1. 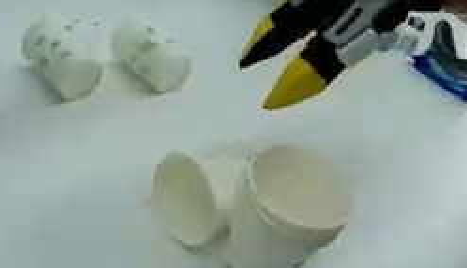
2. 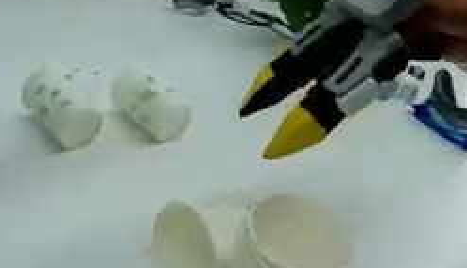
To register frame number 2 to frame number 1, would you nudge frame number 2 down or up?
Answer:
up
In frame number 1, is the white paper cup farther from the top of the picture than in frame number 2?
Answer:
no
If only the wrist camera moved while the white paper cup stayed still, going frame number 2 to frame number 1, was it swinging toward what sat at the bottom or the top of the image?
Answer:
the bottom
